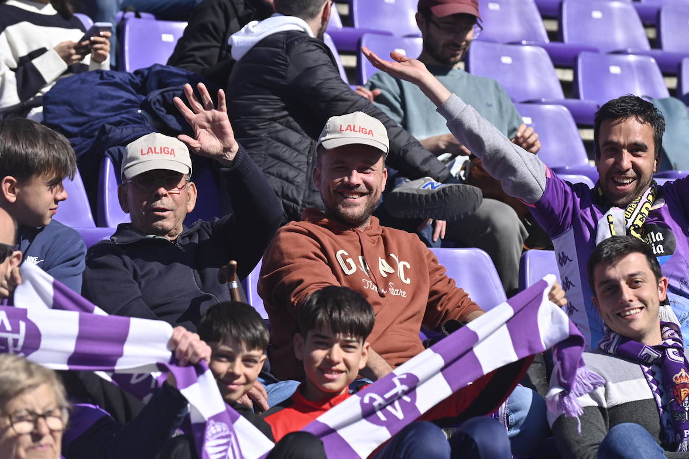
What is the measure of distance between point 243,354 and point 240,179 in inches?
53.9

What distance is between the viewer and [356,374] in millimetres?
5232

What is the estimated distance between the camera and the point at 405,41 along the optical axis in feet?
37.0

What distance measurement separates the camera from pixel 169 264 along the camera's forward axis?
6117mm

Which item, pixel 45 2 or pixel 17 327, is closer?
pixel 17 327

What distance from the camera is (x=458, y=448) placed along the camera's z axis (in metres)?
4.86

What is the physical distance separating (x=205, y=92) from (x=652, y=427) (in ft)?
5.11

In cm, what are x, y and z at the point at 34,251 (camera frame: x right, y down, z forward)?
(-82, 6, 580)

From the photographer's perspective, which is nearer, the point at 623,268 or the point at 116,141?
the point at 623,268

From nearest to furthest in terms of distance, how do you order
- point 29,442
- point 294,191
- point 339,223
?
point 29,442 < point 339,223 < point 294,191

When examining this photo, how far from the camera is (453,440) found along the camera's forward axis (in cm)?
491

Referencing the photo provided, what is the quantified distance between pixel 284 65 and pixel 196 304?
6.64 feet

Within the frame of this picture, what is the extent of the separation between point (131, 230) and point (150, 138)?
0.27 m

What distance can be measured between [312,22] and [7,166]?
2708 millimetres

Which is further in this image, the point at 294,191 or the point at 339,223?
the point at 294,191

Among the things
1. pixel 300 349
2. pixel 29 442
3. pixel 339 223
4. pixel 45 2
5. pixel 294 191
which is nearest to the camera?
pixel 29 442

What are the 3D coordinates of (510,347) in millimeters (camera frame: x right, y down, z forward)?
(400, 283, 5256)

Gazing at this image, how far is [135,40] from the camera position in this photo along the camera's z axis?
33.7ft

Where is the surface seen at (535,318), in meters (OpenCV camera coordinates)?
(0.46, 0.22, 5.29)

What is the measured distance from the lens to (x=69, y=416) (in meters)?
4.39

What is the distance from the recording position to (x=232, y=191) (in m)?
6.19

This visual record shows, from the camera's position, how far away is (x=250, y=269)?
655 centimetres

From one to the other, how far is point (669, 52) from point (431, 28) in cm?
492
